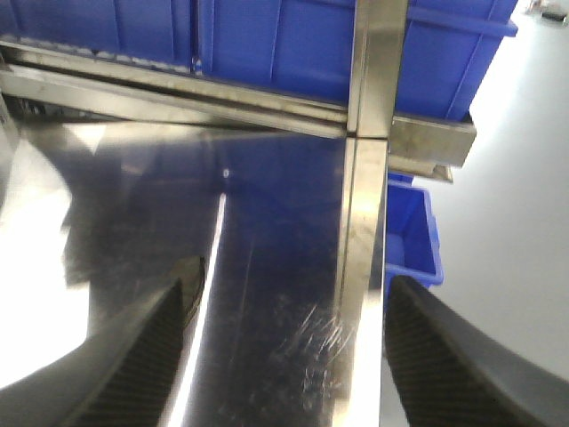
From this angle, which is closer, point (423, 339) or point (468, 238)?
point (423, 339)

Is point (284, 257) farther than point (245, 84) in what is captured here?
No

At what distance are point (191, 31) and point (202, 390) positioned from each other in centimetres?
59.7

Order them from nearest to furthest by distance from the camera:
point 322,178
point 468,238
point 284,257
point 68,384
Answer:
point 68,384 → point 284,257 → point 322,178 → point 468,238

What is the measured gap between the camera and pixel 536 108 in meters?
2.508

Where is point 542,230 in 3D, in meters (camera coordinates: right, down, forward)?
(0.978, 0.120, 1.673)

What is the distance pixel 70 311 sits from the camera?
403 millimetres

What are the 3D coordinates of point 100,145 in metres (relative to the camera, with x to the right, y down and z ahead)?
(-0.264, -0.078, 0.639)

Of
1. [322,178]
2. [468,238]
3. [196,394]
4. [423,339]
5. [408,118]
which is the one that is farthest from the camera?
[468,238]

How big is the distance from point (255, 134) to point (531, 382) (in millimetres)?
617

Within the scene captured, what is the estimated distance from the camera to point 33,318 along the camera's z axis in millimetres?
398

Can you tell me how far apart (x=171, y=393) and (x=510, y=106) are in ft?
8.874

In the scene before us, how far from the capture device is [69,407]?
0.208 ft

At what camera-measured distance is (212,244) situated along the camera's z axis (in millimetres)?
471

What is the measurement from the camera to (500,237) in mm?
1654

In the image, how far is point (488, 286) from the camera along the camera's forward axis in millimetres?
1466

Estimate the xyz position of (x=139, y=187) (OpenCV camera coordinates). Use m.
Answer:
(-0.182, -0.015, 0.555)

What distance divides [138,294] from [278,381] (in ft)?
0.523

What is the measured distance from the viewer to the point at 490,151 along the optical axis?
214.8 cm

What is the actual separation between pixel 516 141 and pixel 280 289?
2.181 metres

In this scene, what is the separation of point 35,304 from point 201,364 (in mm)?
175

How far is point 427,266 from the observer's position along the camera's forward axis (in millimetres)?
1150

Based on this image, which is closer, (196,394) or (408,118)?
(196,394)
